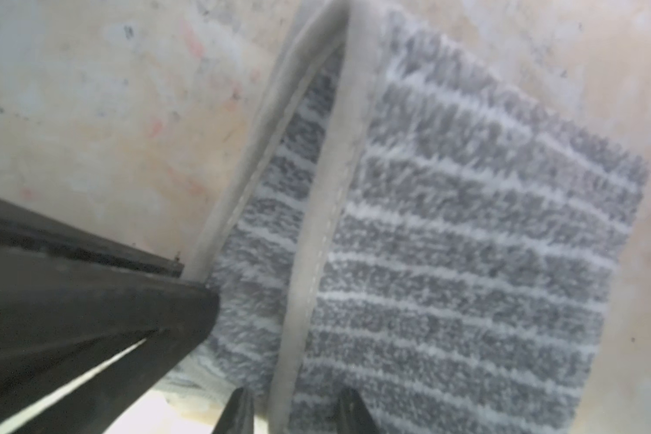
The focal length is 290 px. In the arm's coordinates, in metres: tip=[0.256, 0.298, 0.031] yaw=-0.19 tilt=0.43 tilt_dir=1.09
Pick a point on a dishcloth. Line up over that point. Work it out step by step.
Dishcloth: pixel (457, 245)
Going straight down, the gripper lands at: (307, 385)
Gap right in the picture ≈ 0.040 m
Gap up in the picture ≈ 0.044 m
Picture right, in the arm's axes = (cos(yaw), sin(yaw)) = (cos(-0.19), sin(-0.19)) = (0.982, -0.189)
Picture up, in the arm's axes = (-sin(yaw), cos(yaw)) = (0.189, 0.982)
Move = gap right · picture right + gap up · picture up = 0.040 · (0.982, -0.189) + 0.044 · (0.189, 0.982) = (0.048, 0.036) m
Goal = tip + move = (0.256, 0.298) + (0.048, 0.036) = (0.304, 0.334) m
Distance to move = √(0.048² + 0.036²) = 0.060 m
Lined up already (within 0.02 m)? 0.060 ≥ 0.02, so no
